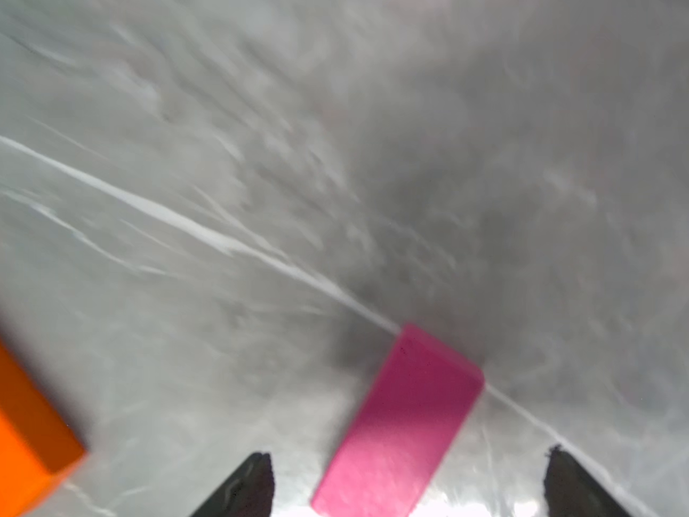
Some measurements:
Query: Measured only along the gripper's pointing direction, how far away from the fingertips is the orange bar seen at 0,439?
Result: 21 millimetres
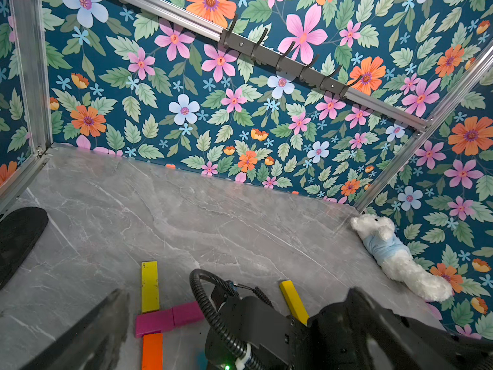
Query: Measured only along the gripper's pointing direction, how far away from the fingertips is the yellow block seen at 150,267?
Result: 251 millimetres
